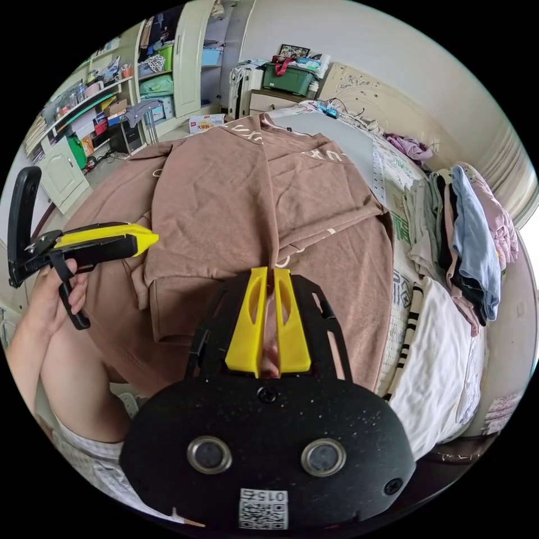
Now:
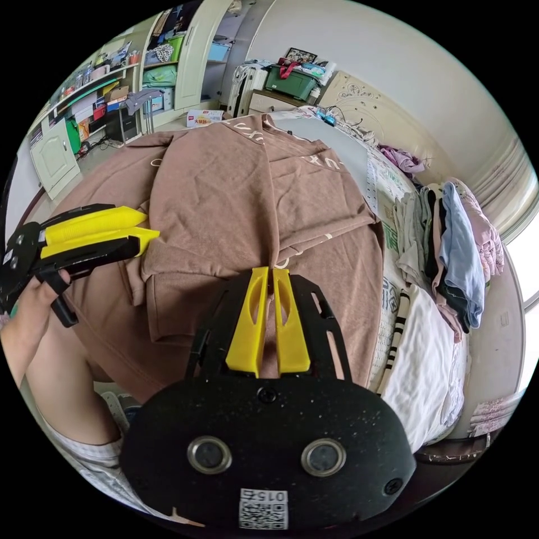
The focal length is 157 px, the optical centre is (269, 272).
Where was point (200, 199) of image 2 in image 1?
[199, 204]
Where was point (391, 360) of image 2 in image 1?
[403, 358]
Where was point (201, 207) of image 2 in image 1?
[199, 212]
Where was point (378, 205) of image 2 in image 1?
[386, 195]
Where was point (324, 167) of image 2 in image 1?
[326, 160]
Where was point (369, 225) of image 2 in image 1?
[376, 217]
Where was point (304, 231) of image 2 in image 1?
[305, 227]
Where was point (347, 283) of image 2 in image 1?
[353, 278]
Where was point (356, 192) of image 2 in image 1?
[361, 183]
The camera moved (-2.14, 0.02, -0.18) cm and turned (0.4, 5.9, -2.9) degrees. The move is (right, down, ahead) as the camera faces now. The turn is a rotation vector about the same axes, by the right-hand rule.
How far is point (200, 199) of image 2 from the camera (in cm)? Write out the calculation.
Same point in image 1: (199, 204)
Lens distortion: too large to triangulate
Depth: about 20.1 cm
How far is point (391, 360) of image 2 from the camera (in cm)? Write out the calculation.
Same point in image 1: (403, 358)
Lens distortion: too large to triangulate
Depth: about 21.8 cm
